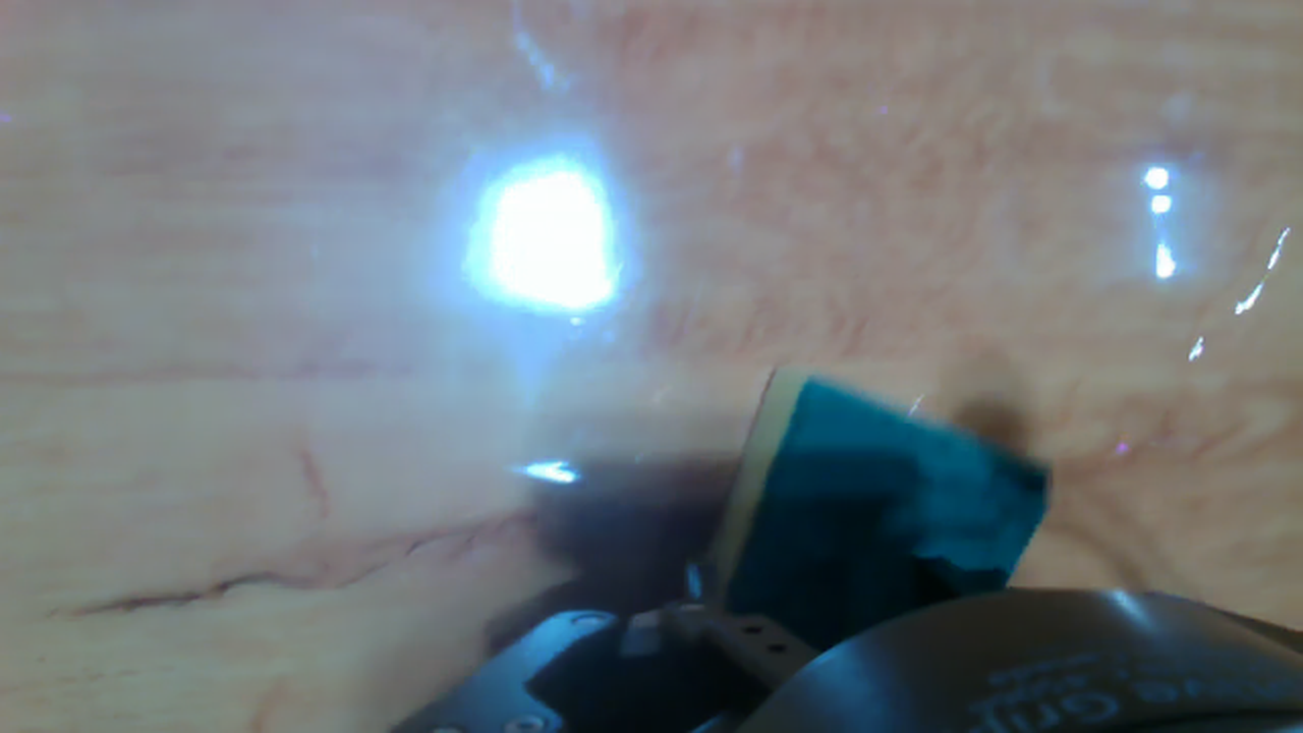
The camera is 250 mm above the work surface.
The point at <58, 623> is 0 mm above the work surface.
